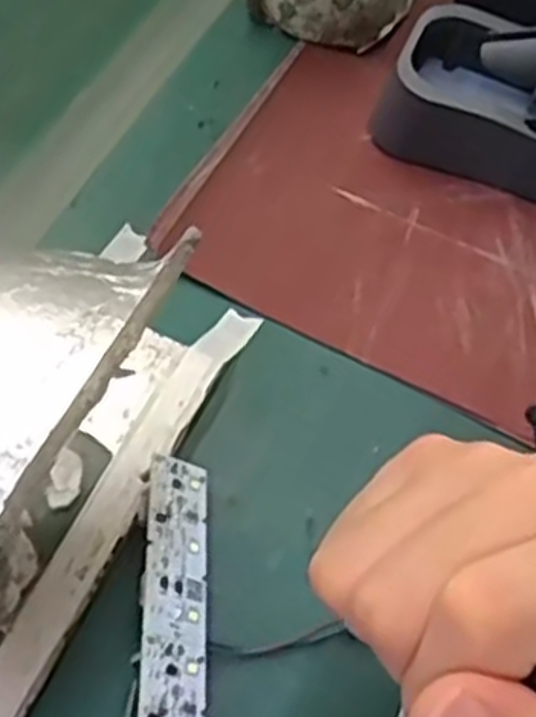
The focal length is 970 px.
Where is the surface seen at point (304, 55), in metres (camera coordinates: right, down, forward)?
(0.019, -0.155, 0.485)

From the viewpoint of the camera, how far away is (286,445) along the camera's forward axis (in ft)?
1.27

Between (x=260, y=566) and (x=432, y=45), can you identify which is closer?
(x=260, y=566)

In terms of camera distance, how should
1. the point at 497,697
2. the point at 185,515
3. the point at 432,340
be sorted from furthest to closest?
the point at 432,340 > the point at 185,515 > the point at 497,697

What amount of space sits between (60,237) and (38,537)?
14.5 cm

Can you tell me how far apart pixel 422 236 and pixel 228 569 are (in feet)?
0.58

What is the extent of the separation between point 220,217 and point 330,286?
5.7 centimetres

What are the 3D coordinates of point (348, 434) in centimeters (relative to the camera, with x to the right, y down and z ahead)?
(3.2, 2.9, 39.2)

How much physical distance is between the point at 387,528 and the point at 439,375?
0.580 feet

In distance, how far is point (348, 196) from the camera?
1.472 feet

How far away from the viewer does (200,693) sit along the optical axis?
1.062 feet

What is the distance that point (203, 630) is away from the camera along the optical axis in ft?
1.10

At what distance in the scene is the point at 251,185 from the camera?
443 mm

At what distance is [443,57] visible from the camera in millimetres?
481

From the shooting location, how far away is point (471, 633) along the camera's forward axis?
0.659ft

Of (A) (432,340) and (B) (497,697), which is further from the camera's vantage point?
(A) (432,340)

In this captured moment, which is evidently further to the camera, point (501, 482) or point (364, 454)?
point (364, 454)

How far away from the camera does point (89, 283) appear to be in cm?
23.2

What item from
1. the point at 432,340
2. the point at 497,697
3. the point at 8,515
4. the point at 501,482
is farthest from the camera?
the point at 432,340

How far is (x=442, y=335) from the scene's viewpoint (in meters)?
0.42

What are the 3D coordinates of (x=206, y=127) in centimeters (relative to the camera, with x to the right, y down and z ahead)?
(-3.0, -11.2, 46.6)

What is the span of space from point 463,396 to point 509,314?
0.158 ft

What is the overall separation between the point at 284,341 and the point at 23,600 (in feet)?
0.47
